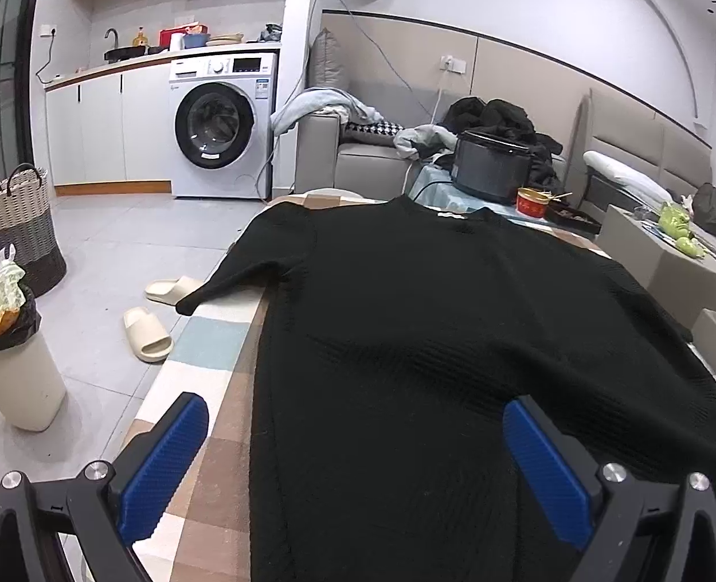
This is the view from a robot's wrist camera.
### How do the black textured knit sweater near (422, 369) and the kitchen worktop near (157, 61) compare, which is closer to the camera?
The black textured knit sweater is closest.

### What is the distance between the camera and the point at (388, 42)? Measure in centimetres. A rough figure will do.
Its depth is about 226 centimetres.

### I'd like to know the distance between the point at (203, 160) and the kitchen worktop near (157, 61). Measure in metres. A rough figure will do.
I'd say 0.93 metres.

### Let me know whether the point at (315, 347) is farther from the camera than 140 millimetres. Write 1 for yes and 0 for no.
1

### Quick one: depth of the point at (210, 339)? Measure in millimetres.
Estimated at 358 millimetres.

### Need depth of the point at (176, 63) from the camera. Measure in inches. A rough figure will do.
About 70 inches.

